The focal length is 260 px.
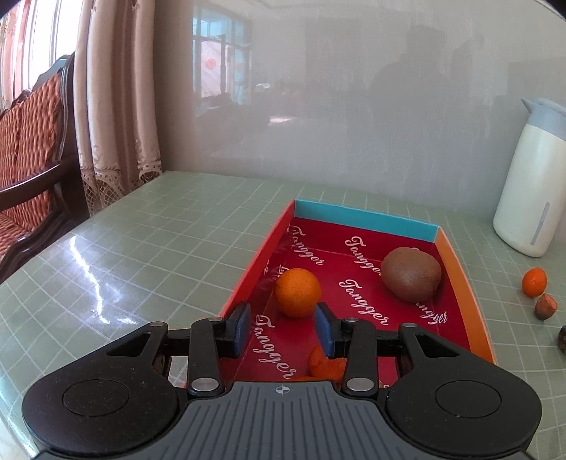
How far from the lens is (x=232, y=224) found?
34.1 centimetres

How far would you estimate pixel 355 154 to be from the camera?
1.495 ft

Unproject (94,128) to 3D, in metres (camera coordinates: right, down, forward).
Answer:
(-0.401, -0.248, 0.418)

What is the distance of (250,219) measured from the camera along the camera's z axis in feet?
1.17

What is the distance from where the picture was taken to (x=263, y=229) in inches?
13.15

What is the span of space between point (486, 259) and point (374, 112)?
0.31 meters

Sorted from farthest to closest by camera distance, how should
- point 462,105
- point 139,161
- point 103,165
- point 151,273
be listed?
point 139,161 > point 103,165 > point 462,105 > point 151,273

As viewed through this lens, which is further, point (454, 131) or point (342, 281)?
point (454, 131)

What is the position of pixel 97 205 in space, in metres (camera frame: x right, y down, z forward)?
(-0.439, -0.093, 0.513)

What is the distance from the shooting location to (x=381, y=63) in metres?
0.35

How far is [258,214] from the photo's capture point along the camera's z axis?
14.59 inches

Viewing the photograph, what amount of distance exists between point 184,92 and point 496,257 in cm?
67.3

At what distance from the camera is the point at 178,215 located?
0.36 m

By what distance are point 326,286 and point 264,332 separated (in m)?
0.08

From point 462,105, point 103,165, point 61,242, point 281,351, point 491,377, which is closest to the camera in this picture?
point 491,377

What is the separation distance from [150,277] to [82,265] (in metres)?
0.10

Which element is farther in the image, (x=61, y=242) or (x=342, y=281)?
(x=61, y=242)

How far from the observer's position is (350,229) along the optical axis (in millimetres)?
277

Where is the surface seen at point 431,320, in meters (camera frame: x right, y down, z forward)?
(0.137, 0.070, 0.208)

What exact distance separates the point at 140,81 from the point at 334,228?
0.51 meters

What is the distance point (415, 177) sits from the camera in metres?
0.44

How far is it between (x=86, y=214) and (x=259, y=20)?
24.90 inches
